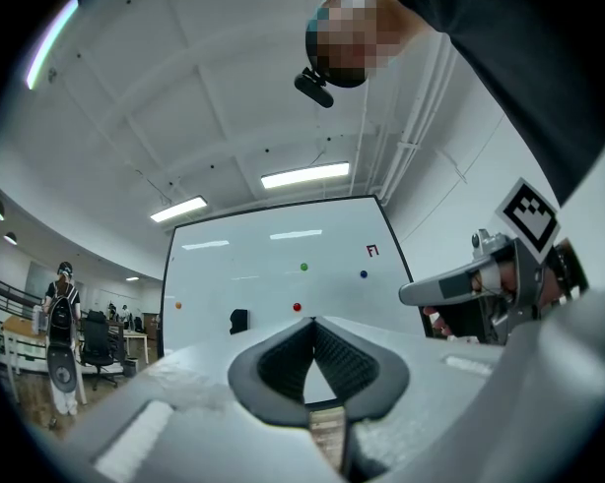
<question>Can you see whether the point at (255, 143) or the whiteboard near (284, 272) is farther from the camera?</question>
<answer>The point at (255, 143).</answer>
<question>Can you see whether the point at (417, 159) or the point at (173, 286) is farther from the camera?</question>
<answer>The point at (417, 159).</answer>
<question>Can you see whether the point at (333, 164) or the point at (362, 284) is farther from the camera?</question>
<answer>The point at (333, 164).</answer>
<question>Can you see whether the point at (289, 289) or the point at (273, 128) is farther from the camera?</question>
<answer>The point at (273, 128).</answer>
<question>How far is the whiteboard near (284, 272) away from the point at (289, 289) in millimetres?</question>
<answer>72 mm.</answer>
